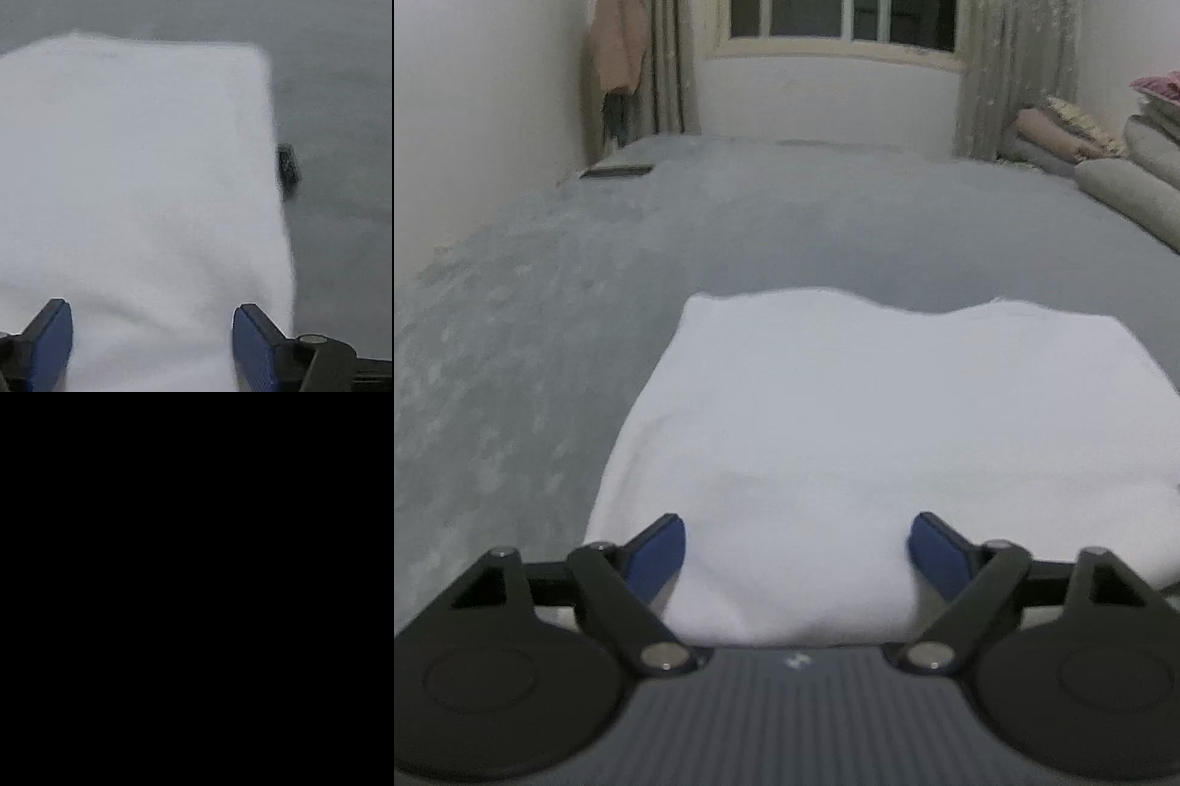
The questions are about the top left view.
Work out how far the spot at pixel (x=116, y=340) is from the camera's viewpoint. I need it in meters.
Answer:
0.143 m
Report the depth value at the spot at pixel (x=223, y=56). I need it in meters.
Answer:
0.288 m
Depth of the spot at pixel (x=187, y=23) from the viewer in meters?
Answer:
0.351 m
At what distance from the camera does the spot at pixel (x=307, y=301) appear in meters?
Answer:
0.188 m
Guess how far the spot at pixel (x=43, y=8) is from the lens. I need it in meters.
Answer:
0.374 m
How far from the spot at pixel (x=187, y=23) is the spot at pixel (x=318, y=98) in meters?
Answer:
0.122 m
